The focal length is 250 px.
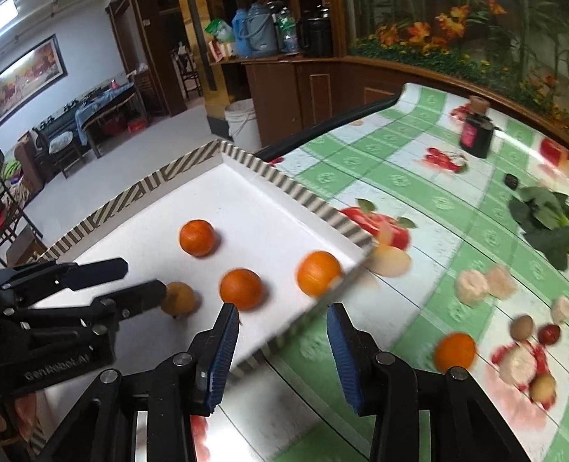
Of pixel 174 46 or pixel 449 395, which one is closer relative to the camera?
pixel 449 395

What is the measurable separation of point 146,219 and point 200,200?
0.066 meters

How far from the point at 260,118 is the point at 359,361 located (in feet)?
5.703

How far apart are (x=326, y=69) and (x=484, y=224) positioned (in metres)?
1.253

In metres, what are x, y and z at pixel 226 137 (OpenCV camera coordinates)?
(-0.510, -0.846, 2.137)

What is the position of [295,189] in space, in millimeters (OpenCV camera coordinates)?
(10, -36, 220)

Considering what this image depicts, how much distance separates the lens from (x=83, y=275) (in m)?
0.139

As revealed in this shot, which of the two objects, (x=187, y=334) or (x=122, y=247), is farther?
(x=122, y=247)

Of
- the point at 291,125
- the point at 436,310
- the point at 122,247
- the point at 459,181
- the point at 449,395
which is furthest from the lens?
the point at 291,125

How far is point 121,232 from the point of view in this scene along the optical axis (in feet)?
0.804

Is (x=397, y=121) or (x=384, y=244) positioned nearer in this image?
(x=384, y=244)

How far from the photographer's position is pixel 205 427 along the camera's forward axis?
0.403 ft

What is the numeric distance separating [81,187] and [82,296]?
2.933 meters

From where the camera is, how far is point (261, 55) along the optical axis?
48.79 inches

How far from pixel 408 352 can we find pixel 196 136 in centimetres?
263.2

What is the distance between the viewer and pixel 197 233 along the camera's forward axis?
203 millimetres

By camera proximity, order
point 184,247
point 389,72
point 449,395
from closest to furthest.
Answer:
point 449,395 → point 184,247 → point 389,72

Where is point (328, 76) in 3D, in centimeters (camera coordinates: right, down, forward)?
(23.8, -82.9, 116.5)

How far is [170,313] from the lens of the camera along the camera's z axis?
0.547 ft

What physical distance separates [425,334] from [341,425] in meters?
0.086

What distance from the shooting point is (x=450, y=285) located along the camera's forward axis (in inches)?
6.86

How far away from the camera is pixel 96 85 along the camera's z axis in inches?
115.84

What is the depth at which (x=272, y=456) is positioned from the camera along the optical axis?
0.108 metres
